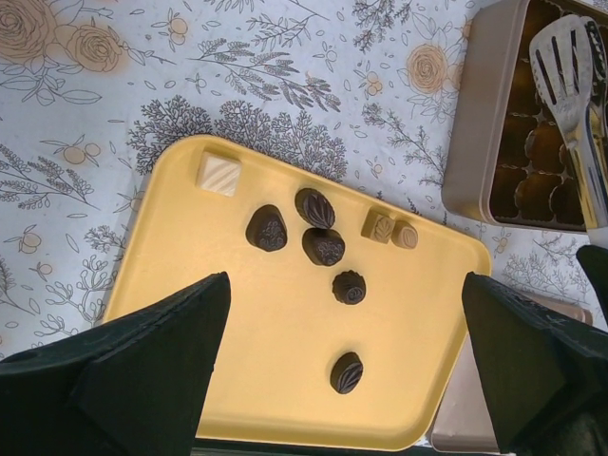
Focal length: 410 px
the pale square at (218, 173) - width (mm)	26
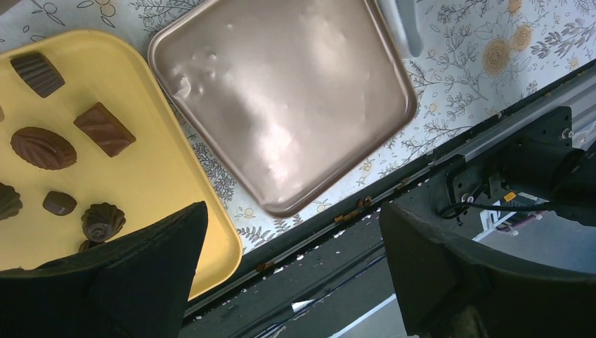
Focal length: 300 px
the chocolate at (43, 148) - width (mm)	25
